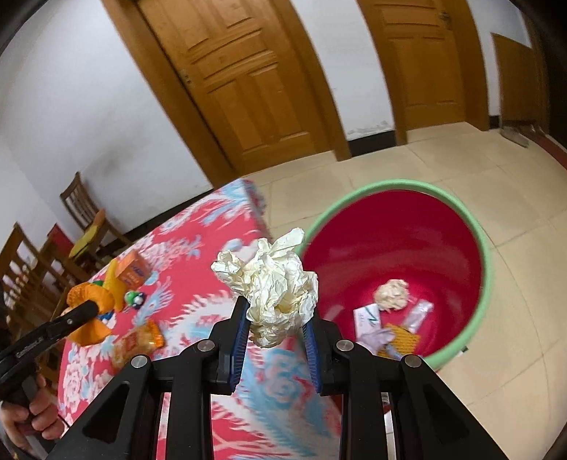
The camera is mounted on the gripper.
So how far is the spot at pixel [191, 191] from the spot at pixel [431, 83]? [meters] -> Approx. 2.03 m.
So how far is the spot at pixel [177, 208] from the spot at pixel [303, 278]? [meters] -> Approx. 1.80 m.
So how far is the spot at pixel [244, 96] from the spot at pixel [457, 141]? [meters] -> Approx. 1.55 m.
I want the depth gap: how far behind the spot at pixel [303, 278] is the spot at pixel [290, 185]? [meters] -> Approx. 1.35 m.
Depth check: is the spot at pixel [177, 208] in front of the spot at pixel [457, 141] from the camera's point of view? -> No.
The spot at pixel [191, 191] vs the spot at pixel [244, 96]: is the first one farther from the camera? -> Yes.
